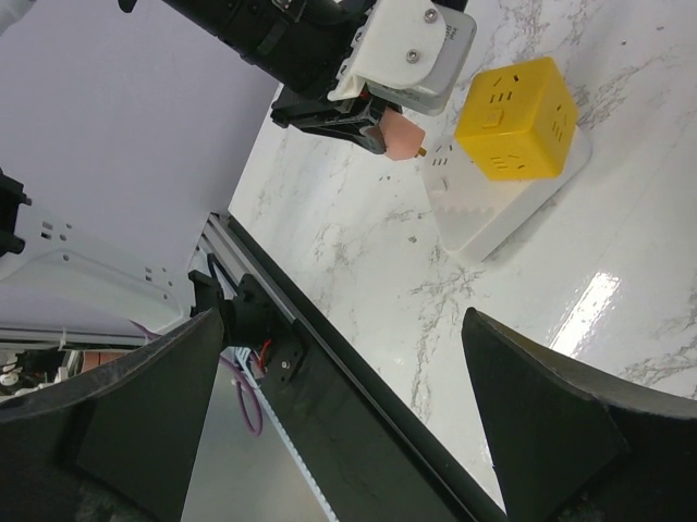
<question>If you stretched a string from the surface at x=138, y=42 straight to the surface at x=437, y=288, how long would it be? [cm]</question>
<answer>57.5 cm.</answer>
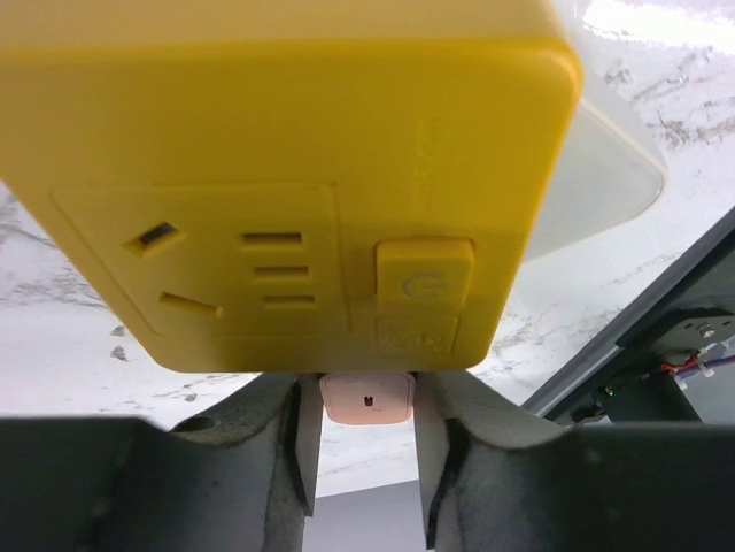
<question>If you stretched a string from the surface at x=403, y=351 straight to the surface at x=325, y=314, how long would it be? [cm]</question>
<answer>1.8 cm.</answer>
